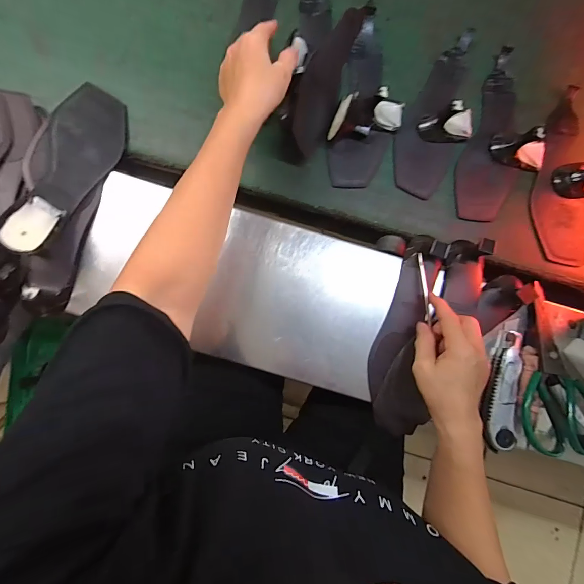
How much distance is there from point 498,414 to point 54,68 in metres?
0.77

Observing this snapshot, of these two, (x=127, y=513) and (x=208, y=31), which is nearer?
(x=127, y=513)

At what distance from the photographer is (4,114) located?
0.44 metres

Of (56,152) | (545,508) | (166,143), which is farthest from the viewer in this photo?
(545,508)

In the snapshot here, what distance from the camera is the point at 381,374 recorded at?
43.8 centimetres

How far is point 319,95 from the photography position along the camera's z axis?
45.8cm

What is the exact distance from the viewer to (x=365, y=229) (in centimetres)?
48.2

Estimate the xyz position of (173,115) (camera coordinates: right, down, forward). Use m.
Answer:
(-0.172, -0.256, 0.486)

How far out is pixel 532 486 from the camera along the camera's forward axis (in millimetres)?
1269

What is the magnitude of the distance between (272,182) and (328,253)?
132mm

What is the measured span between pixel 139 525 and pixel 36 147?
46.5 cm

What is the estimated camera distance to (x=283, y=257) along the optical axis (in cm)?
45.3

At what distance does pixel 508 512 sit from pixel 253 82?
64.94 inches

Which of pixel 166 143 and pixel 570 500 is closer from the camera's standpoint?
pixel 166 143

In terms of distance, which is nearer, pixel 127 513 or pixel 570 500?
pixel 127 513

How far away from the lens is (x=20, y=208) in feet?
1.27

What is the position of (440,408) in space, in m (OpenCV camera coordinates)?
(0.159, 0.125, 0.359)

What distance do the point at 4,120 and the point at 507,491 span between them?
5.733ft

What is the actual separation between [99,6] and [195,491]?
2.145ft

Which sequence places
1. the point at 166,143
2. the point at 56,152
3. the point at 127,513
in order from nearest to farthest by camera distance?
the point at 127,513 → the point at 56,152 → the point at 166,143

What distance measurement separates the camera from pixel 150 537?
190 millimetres

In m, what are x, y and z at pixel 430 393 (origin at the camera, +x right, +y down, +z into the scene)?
(0.152, 0.111, 0.366)

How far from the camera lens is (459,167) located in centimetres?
48.9
